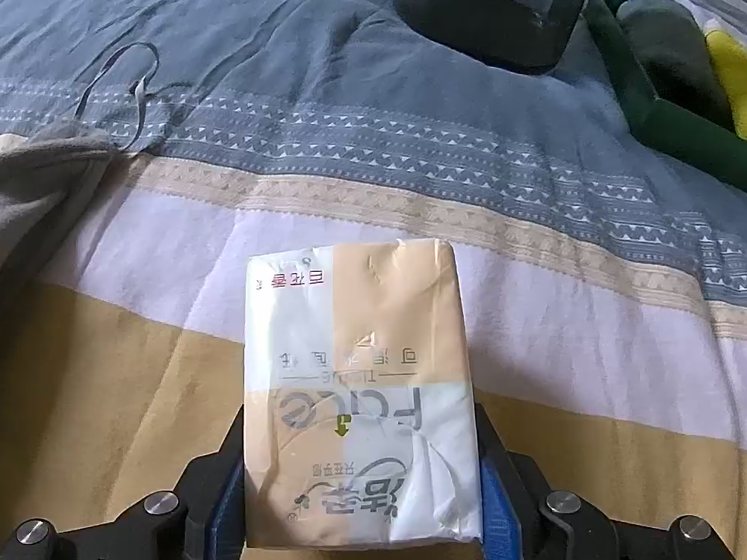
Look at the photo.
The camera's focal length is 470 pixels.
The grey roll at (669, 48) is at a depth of 22.6 centimetres.
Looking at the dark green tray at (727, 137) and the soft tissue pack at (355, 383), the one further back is the dark green tray.
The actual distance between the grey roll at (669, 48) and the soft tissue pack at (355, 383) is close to 30.3 centimetres.
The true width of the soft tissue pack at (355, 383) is 4.7 centimetres.
